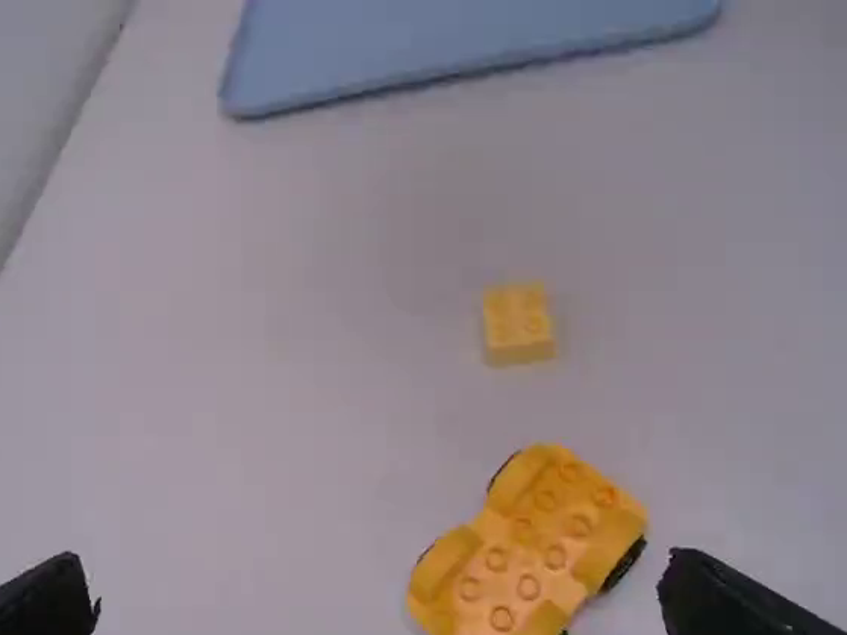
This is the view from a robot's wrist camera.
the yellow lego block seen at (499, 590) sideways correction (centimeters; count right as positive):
+4.6
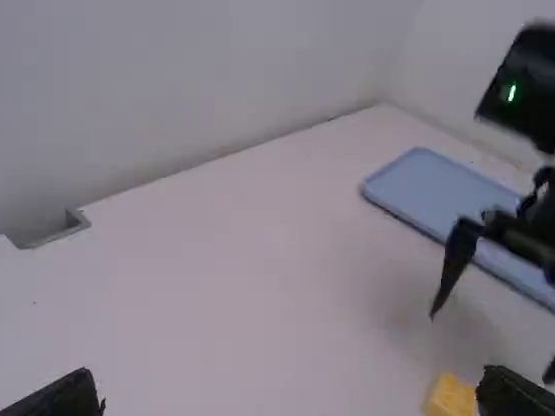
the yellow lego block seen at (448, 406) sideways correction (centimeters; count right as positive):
+12.6
